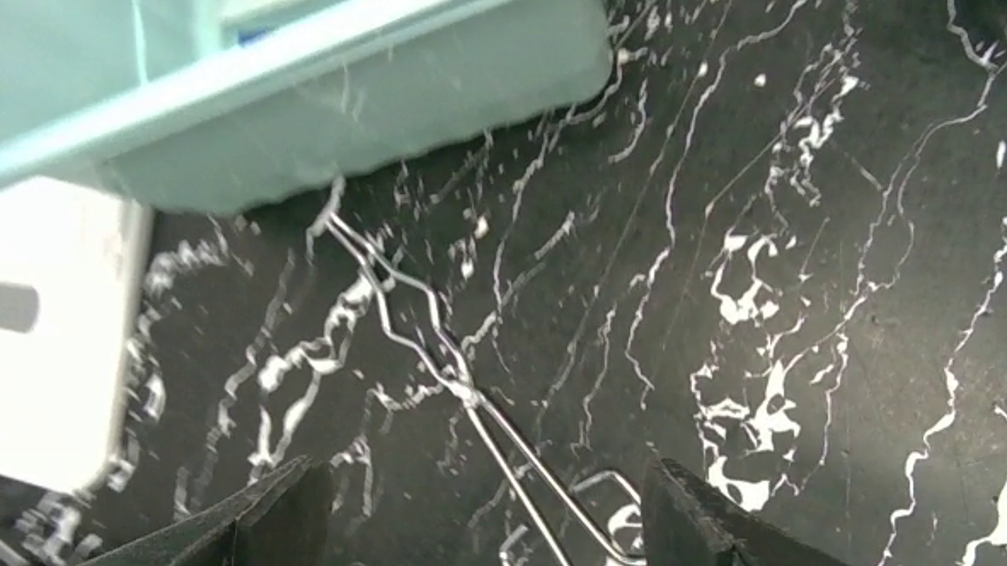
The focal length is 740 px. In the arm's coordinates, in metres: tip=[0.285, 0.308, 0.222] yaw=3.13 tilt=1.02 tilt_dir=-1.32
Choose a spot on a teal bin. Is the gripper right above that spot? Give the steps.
Teal bin: at (79, 62)
Going straight down, the gripper lands at: (671, 463)
Error right in the picture ≈ -0.273 m
Error up in the picture ≈ 0.203 m
Picture right, in the arm's axes = (cos(yaw), sin(yaw)) = (cos(3.13), sin(3.13)) = (-1.000, 0.012)
Picture up, in the arm's axes = (-sin(yaw), cos(yaw)) = (-0.012, -1.000)
Move = error right × picture right + error up × picture up = -0.273 × (-1.000, 0.012) + 0.203 × (-0.012, -1.000) = (0.271, -0.206) m
Target = tip + move = (0.285, 0.308) + (0.271, -0.206) = (0.556, 0.102) m
Length of the move = √(0.271² + (-0.206)²) = 0.340 m
Lined up (within 0.02 m)? 0.340 ≥ 0.02, so no
